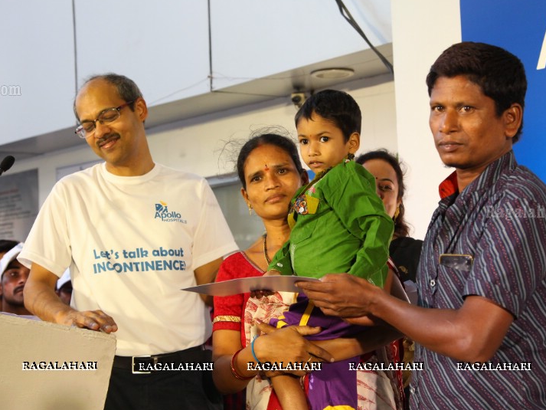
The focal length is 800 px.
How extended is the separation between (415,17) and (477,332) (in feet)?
6.66

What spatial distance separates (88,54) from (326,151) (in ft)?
11.8

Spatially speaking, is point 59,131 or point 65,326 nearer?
point 65,326

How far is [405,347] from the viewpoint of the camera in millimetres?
2885

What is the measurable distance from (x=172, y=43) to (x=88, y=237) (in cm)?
286

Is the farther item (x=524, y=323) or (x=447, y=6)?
(x=447, y=6)

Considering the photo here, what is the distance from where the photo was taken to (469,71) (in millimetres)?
1687

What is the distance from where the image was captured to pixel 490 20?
3027 millimetres

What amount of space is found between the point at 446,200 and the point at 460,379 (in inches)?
15.4

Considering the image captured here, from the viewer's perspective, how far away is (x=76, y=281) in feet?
8.80

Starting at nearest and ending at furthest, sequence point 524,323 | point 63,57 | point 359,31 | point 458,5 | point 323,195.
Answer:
point 524,323 < point 323,195 < point 458,5 < point 359,31 < point 63,57

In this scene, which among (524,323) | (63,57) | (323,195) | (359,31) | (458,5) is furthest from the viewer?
(63,57)

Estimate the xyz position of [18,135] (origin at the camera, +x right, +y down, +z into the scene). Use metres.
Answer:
(-2.02, -0.55, 6.42)

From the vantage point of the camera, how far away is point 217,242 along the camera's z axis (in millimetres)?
2797

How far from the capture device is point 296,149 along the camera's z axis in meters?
2.77

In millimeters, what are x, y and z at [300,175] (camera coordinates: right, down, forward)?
(94, -102, 2739)

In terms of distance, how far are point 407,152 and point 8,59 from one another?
4.35 m

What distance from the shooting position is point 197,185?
2.88 m

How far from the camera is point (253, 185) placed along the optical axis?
267 cm

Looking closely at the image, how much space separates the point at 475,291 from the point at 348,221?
787mm

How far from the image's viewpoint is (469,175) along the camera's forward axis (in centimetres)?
174

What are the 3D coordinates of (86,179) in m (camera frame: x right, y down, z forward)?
(-0.64, -0.09, 2.77)

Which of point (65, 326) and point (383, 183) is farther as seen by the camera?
point (383, 183)
